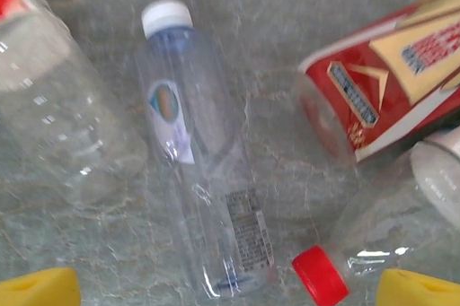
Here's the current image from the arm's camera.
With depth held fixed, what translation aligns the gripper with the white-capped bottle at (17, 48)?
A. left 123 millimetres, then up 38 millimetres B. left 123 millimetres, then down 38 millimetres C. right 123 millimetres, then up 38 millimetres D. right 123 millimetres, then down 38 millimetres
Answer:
A. left 123 millimetres, then up 38 millimetres
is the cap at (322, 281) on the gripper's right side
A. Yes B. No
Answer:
A. Yes
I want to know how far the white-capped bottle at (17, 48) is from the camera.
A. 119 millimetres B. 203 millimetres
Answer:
B. 203 millimetres
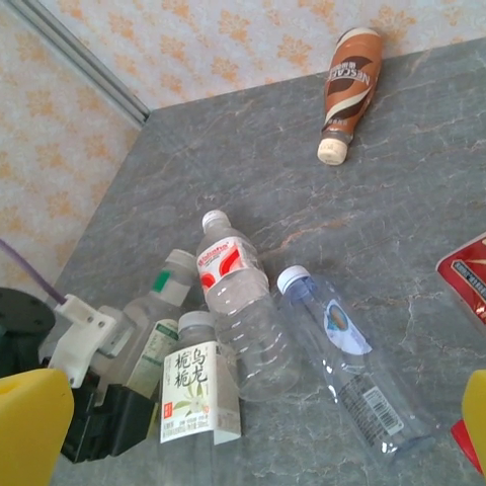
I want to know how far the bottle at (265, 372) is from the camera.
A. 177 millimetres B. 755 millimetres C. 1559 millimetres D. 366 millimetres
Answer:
D. 366 millimetres
